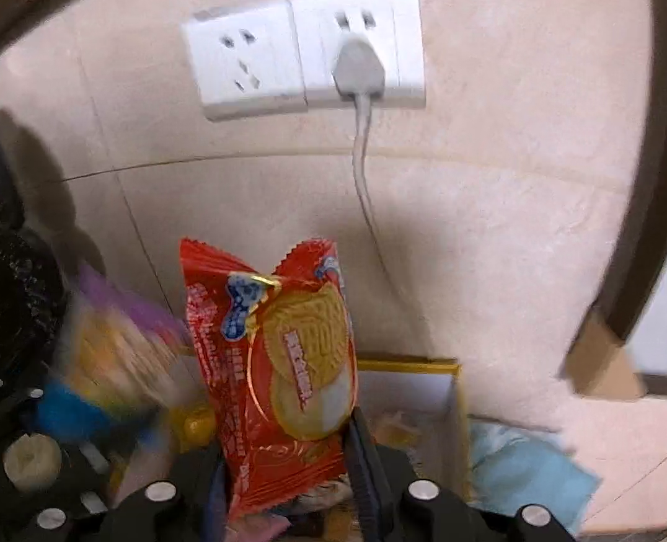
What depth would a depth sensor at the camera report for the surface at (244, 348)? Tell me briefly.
Estimated at 9.0 cm.

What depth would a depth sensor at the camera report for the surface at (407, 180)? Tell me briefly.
Estimated at 28.5 cm.

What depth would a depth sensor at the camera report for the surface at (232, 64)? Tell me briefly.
Estimated at 24.9 cm.

